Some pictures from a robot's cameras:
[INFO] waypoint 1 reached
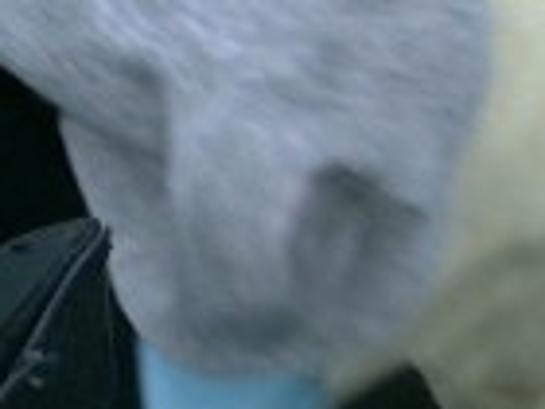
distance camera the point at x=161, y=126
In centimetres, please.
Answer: Roughly 14.9 centimetres.
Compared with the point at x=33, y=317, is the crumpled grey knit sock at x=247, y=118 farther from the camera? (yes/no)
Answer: Yes.
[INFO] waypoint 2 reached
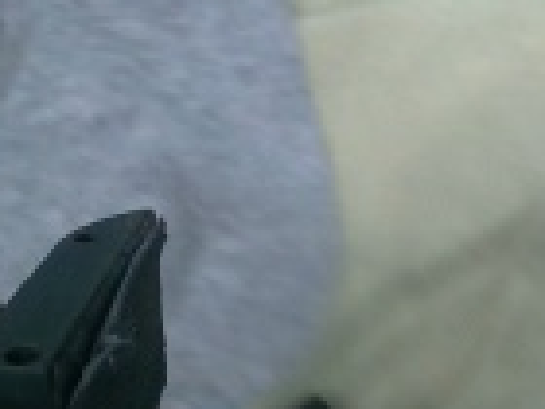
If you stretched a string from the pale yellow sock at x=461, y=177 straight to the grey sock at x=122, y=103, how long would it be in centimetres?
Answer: Roughly 7.3 centimetres.
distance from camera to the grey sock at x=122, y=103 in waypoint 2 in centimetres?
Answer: Roughly 17.3 centimetres.
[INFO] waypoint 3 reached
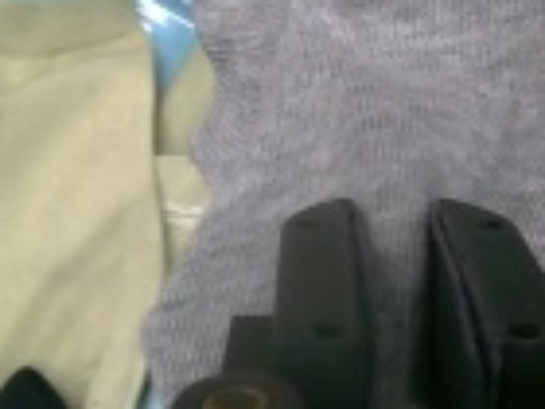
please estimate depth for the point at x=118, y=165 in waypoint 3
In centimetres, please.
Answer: Roughly 26.2 centimetres.
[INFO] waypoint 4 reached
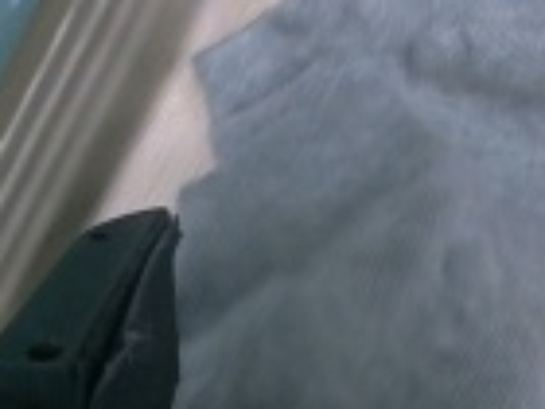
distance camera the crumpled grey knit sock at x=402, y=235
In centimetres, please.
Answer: Roughly 17.1 centimetres.
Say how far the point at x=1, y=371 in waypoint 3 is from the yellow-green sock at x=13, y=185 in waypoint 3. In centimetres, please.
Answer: Roughly 5.9 centimetres.
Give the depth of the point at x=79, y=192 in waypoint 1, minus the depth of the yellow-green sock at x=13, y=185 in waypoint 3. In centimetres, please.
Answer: -10.5 centimetres.
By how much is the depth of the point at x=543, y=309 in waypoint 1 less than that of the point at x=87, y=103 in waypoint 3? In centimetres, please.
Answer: 9.9 centimetres.
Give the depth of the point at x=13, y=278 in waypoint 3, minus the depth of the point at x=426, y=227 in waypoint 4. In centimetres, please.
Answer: 9.7 centimetres.
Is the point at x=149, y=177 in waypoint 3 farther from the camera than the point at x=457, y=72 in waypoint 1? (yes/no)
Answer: Yes.
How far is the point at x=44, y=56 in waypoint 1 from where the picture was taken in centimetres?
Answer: Roughly 15.4 centimetres.
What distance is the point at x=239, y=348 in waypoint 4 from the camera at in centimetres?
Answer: Roughly 17.1 centimetres.
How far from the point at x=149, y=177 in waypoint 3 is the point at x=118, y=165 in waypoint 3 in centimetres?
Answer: Roughly 1.3 centimetres.
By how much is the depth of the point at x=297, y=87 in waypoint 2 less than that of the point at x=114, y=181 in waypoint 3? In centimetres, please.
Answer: 8.2 centimetres.
